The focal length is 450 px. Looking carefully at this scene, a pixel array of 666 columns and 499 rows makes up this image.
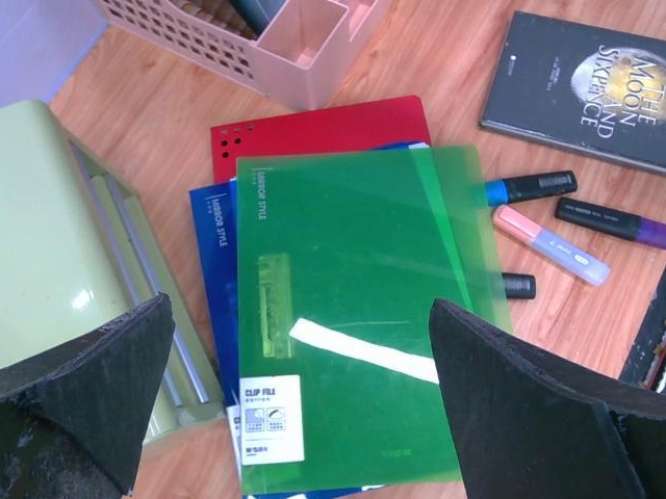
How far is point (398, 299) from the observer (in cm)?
42.6

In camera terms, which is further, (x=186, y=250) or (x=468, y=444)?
(x=186, y=250)

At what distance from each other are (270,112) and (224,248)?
0.183 meters

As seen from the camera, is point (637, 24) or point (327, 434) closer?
point (327, 434)

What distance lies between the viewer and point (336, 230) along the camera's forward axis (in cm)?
44.5

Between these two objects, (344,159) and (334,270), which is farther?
(344,159)

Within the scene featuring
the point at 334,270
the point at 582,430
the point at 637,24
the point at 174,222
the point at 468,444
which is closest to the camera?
the point at 582,430

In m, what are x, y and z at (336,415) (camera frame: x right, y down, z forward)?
(0.003, 0.144, 0.389)

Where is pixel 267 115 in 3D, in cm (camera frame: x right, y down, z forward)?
(-7.7, -15.7, 52.5)

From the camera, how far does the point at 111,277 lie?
0.299 m

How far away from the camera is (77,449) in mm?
83

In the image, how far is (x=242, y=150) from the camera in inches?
19.31

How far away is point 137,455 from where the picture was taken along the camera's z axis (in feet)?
0.380

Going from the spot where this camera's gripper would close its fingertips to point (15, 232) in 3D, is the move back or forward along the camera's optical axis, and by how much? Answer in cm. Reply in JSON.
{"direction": "forward", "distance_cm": 14.5}

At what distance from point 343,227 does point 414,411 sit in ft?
0.596

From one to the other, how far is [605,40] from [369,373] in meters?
0.444

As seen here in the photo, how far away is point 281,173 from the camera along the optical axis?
18.12 inches

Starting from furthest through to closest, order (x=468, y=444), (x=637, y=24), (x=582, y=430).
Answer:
(x=637, y=24) → (x=468, y=444) → (x=582, y=430)

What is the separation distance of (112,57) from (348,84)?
307mm

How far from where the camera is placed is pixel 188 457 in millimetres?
422

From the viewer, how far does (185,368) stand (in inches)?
14.68

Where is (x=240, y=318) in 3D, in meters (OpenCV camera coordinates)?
(-0.085, 0.064, 0.410)

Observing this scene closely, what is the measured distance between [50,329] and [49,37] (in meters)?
0.419

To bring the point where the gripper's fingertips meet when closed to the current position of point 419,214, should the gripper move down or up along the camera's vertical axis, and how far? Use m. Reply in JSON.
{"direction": "up", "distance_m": 0.053}

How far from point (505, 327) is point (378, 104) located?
0.269 meters

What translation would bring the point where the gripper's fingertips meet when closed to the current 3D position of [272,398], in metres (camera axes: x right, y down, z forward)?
(-0.043, 0.111, 0.239)

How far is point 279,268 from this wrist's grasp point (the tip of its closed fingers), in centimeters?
28.2
